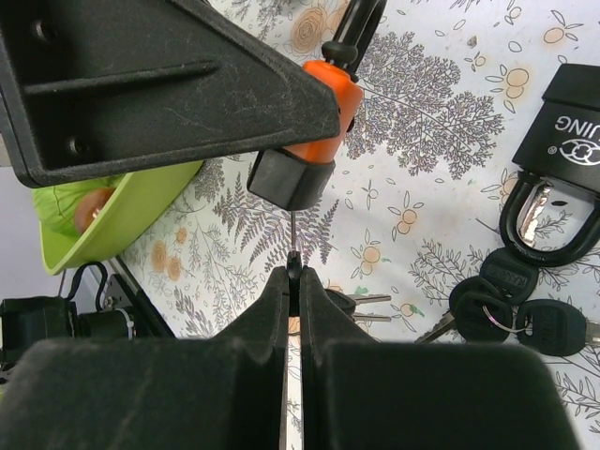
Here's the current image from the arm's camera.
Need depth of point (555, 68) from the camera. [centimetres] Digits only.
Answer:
18.7
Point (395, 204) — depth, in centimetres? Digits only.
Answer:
24.2
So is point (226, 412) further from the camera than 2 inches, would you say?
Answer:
No
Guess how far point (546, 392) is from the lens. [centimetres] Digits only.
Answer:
3.1
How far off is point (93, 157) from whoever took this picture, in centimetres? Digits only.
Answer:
10.7
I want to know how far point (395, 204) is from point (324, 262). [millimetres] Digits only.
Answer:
69
